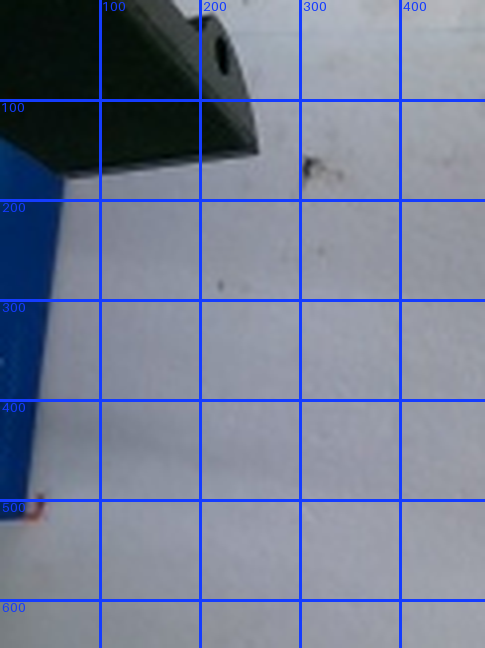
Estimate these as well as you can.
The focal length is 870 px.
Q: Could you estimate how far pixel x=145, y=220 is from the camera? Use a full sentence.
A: In this image, the depth of pixel x=145, y=220 is roughly 0.280 m.
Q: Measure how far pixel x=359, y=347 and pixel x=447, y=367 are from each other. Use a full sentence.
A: Pixel x=447, y=367 lies at a distance from pixel x=359, y=347 of about 0.026 m.
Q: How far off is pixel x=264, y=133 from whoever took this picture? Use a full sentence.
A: From the viewpoint of this photo, pixel x=264, y=133 is 0.273 m away.
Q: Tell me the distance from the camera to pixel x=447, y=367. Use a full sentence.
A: The range from the camera to pixel x=447, y=367 is 0.245 m.
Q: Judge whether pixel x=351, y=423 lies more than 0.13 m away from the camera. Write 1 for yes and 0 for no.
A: 1
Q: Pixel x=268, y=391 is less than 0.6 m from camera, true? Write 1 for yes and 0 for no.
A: 1
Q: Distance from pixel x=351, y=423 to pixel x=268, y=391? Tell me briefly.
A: Straight-line distance, pixel x=268, y=391 to pixel x=351, y=423: 0.027 m.
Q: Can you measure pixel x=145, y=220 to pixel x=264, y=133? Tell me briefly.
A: Straight-line distance, pixel x=145, y=220 to pixel x=264, y=133: 0.045 m.
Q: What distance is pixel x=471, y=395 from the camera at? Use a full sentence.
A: Seen from the camera, pixel x=471, y=395 lies at a depth of 0.242 m.
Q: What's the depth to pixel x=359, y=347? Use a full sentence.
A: The distance between the lens and pixel x=359, y=347 is 0.253 m.
